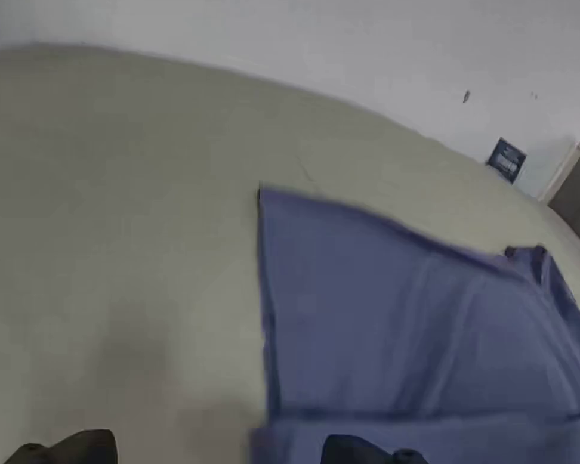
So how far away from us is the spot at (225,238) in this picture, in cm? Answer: 29.9 cm
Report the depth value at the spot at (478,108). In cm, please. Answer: 105.8 cm
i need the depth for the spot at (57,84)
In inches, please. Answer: 20.0 in
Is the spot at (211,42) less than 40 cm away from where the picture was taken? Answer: no
